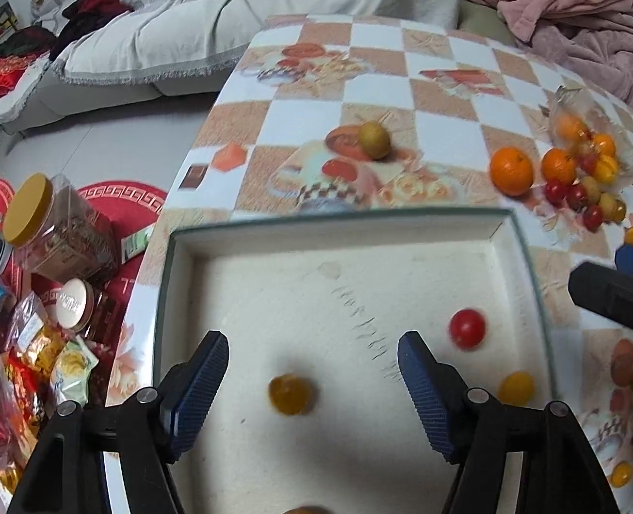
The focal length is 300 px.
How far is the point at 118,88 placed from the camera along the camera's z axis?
2.777 ft

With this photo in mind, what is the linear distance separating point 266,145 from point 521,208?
21.4 cm

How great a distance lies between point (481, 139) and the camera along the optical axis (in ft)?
0.75

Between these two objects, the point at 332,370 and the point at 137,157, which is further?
the point at 137,157

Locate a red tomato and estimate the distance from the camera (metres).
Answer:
(466,329), 0.142 metres

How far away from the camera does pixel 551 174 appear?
0.634 ft

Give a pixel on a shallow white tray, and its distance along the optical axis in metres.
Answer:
[519, 275], 0.146 metres

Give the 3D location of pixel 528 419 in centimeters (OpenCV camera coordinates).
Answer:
(6.3, 4.8, 6.2)

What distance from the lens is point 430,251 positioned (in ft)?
0.60

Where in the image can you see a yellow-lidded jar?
(53,227)

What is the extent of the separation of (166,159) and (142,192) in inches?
24.38

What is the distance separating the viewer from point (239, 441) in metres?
0.14

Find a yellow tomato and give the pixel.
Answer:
[516, 387]

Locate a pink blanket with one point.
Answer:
(592,8)

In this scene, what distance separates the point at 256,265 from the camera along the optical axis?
183 millimetres

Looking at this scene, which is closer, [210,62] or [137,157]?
[210,62]

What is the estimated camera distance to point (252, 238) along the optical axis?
17.1cm

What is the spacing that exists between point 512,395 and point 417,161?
17.9 cm

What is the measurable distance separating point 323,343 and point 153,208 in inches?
16.57

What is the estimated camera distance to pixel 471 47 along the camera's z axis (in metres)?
0.29

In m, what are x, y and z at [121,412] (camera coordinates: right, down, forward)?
(-0.054, 0.044, 0.062)

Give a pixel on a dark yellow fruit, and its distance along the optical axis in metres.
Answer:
(292, 394), 0.134 metres

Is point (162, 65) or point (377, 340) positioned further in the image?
point (162, 65)
